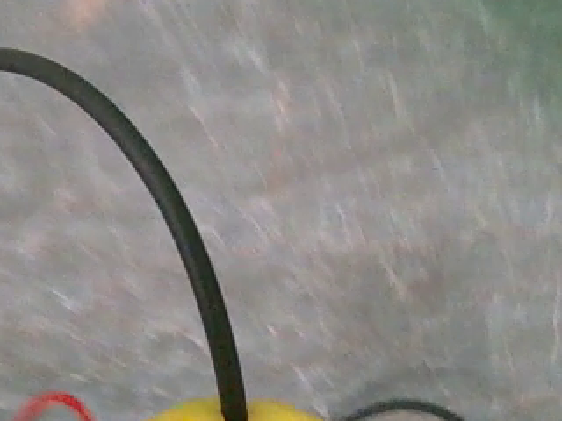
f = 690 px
**Question:** distance camera the spot at pixel column 332, row 376
Give it in centimeters. Reply in plain English.
**Answer:** In camera coordinates, the spot at pixel column 332, row 376 has a depth of 22.6 cm.

**Question:** How far off is the spot at pixel column 341, row 355 from whoever took this picture (centimeters)? Reply in plain English.
**Answer:** Seen from the camera, the spot at pixel column 341, row 355 lies at a depth of 22.5 cm.

**Question:** Could you estimate how far the spot at pixel column 427, row 272 is from the camera (centimeters)? Reply in plain English.
**Answer:** As far as I can tell, the spot at pixel column 427, row 272 is 22.2 cm from the camera.

